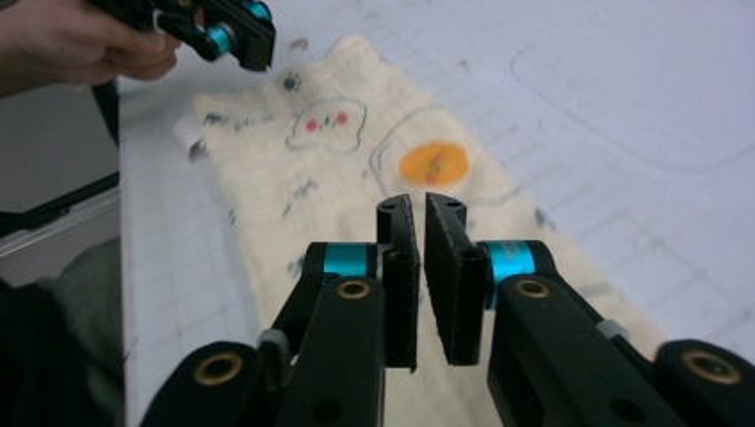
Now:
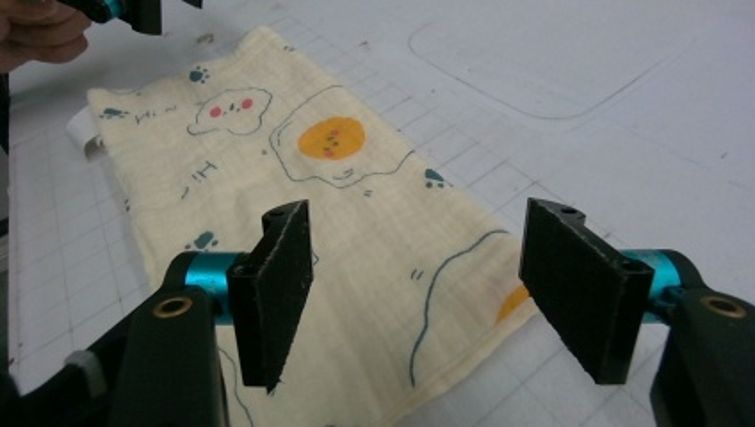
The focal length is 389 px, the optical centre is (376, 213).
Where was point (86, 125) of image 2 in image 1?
[190, 127]
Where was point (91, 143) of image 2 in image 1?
[195, 146]
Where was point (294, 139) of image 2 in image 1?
[395, 162]
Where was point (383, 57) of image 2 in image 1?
[484, 81]
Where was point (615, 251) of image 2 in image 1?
on the gripper
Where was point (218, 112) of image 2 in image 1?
[314, 126]
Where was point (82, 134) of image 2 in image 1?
[187, 136]
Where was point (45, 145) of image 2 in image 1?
[151, 141]
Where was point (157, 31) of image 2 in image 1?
moved
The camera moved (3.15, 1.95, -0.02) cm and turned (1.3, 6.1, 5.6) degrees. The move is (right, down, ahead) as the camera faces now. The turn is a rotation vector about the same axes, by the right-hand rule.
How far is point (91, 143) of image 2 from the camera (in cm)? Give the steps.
In image 1: (195, 146)
Lens distortion: small
Without the rotation = (195, 146) rotated by (-1.3, -6.1, -5.6) degrees = (137, 172)
Disparity in x = 137 - 91 = 46 px
Pixels from centre = 137 - 376 = -239 px
Depth = (focal length * move right - pixels from centre * move ahead) / disparity = (389 * 3.15 - (-239) * (-0.02)) / 46 = (1225.35 - 4.78) / 46 = 1220.57 / 46 = 26.5 cm
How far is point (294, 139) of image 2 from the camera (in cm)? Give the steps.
In image 1: (395, 162)
Lens distortion: small
Without the rotation = (395, 162) rotated by (-1.3, -6.1, -5.6) degrees = (349, 171)
Disparity in x = 349 - 294 = 55 px
Pixels from centre = 349 - 376 = -27 px
Depth = (focal length * move right - pixels from centre * move ahead) / disparity = (389 * 3.15 - (-27) * (-0.02)) / 55 = (1225.35 - 0.54) / 55 = 1224.81 / 55 = 22.3 cm
